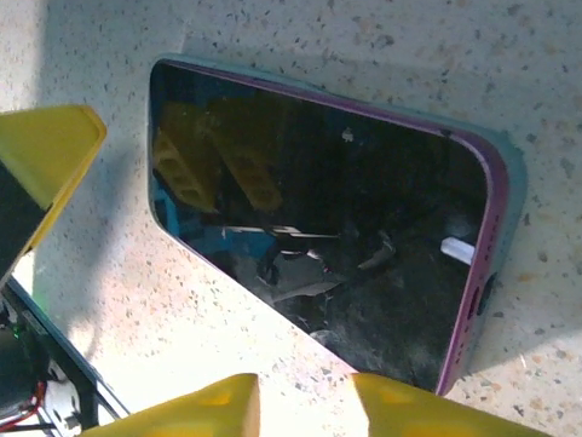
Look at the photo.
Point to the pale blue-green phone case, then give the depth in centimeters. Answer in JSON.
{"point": [513, 187], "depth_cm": 10.4}
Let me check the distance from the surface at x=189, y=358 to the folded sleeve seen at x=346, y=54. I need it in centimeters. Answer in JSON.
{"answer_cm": null}
